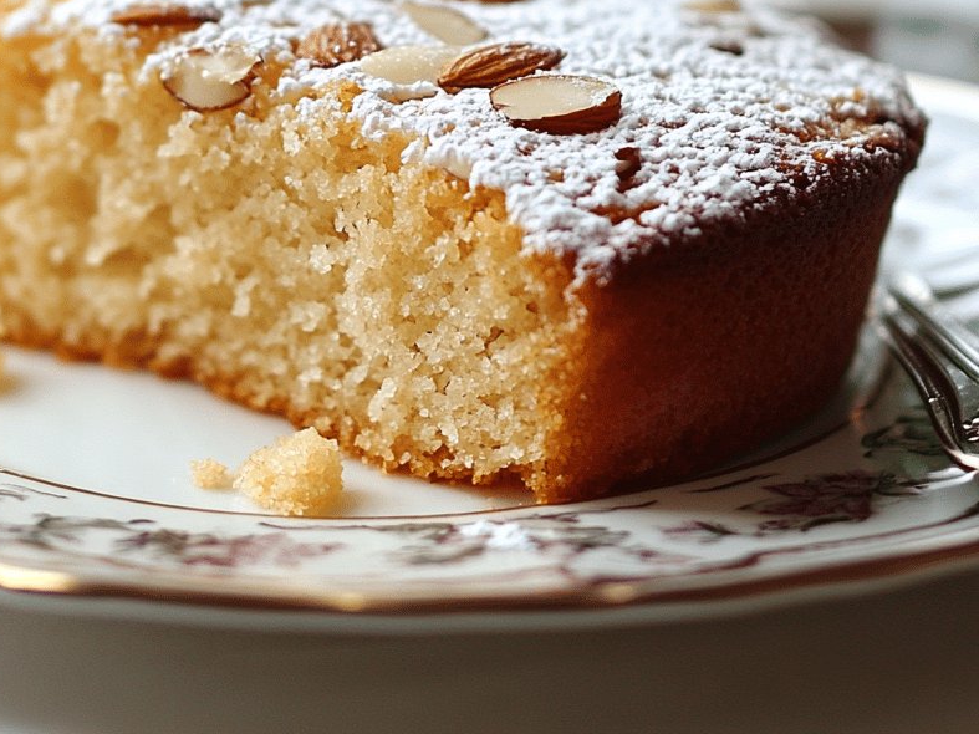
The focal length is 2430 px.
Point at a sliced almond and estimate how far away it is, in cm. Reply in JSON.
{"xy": [557, 102], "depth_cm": 27.7}
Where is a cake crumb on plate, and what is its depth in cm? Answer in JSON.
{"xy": [283, 475], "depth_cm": 26.4}
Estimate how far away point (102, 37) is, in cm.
30.1
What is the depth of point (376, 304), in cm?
28.0
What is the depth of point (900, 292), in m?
0.306
